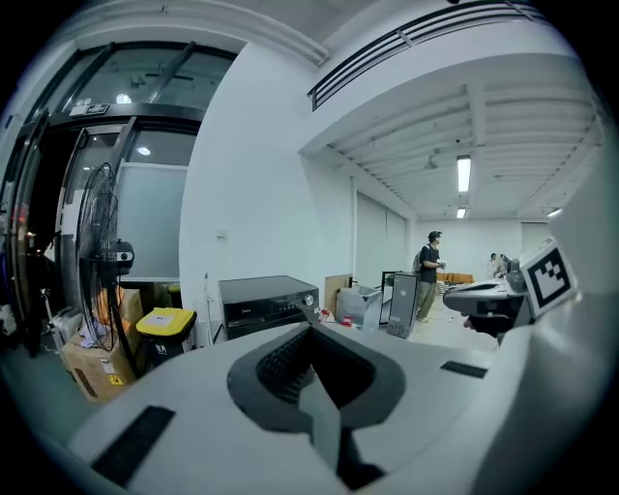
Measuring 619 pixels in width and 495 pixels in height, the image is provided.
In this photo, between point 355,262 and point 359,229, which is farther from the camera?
point 359,229

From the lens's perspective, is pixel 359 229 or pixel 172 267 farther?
pixel 359 229

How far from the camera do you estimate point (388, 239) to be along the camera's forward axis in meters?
3.516

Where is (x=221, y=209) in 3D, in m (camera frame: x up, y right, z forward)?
(0.374, -0.770, 1.199)

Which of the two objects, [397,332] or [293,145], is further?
[397,332]

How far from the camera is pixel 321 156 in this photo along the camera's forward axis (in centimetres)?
180.1

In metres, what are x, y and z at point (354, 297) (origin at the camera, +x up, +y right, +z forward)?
(-0.641, 0.651, 1.870)

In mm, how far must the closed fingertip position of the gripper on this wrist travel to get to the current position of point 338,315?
2238

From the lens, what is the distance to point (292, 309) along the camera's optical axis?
2.683 ft

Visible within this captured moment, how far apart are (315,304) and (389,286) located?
204.8 centimetres

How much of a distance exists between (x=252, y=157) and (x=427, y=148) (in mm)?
2322

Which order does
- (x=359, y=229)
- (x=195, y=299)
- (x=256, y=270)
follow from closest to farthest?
(x=195, y=299)
(x=256, y=270)
(x=359, y=229)

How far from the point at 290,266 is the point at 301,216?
61.2 cm

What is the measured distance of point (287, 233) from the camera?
1.622 m

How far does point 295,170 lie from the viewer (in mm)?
1635

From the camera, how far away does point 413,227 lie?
4.531 metres

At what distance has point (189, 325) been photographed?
88.0 centimetres

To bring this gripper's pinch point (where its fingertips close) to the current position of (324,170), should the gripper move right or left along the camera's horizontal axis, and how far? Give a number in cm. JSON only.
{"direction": "right", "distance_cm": 25.0}

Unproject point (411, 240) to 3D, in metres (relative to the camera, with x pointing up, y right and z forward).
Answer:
(0.345, 3.677, 4.452)

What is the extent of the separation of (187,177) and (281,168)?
3.215 feet

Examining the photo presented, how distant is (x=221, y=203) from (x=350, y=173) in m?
2.038

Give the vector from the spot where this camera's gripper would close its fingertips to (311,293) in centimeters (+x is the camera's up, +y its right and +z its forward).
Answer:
(-22.4, 2.8, 79.8)

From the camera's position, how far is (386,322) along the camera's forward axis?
7.514 feet

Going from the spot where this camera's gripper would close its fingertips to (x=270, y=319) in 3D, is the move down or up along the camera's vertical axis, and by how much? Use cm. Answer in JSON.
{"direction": "down", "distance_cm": 32.5}

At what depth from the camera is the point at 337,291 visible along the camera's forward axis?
2.155 metres

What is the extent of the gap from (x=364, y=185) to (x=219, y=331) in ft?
9.791

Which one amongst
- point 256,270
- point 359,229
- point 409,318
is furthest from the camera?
point 359,229
